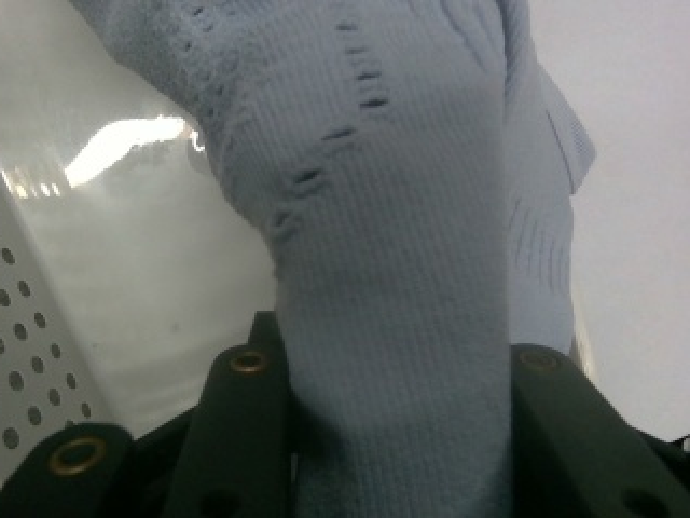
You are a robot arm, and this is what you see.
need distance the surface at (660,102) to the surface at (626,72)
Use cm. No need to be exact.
3 cm.

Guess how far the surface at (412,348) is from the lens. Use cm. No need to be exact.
7 cm.

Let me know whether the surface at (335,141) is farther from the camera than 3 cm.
Yes.

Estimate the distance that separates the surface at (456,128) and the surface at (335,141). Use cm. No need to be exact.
2 cm.

